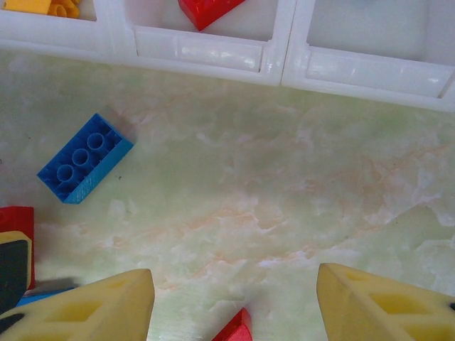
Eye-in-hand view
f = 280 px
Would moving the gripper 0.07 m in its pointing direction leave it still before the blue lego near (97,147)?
yep
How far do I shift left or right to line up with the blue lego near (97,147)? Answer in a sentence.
Lining my fingers up with the blue lego near (97,147) takes a sideways move of 0.103 m to the left.
